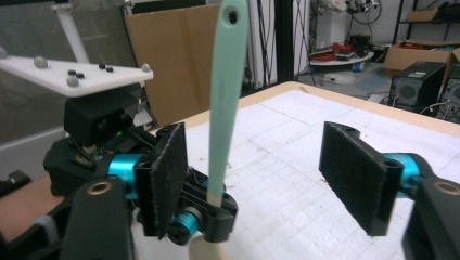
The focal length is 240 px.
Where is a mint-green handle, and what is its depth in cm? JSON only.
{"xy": [229, 56], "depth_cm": 10.0}
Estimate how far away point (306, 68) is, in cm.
265.0
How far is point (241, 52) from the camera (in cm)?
9.9
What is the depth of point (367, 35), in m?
2.759
